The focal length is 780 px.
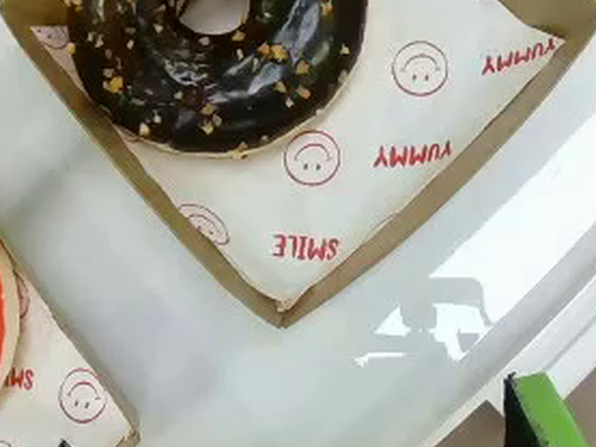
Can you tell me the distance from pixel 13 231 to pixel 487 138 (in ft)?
0.516

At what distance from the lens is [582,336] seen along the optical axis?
0.210 metres

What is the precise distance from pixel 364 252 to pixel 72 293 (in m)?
0.098

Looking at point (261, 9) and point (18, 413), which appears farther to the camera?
point (18, 413)

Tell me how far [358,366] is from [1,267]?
116mm

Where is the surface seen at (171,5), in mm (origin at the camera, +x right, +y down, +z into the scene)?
(-38, -66, 229)

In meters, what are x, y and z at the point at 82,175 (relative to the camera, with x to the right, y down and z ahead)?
(-0.071, -0.016, 0.251)

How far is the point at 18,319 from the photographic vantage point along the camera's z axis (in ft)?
0.792

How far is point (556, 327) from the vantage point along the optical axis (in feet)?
0.707

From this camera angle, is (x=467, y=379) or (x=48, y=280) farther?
(x=48, y=280)

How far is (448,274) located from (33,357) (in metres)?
0.136

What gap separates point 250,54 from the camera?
0.222 metres

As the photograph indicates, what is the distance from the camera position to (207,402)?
0.240 m

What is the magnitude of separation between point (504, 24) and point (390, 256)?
0.264 ft

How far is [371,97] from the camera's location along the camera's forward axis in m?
0.238

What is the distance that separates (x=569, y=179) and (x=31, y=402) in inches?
7.35

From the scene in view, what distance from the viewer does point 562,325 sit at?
215 mm

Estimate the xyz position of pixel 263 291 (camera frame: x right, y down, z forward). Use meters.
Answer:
(-0.010, 0.020, 0.234)

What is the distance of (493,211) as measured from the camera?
232mm

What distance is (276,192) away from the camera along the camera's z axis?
0.239 metres
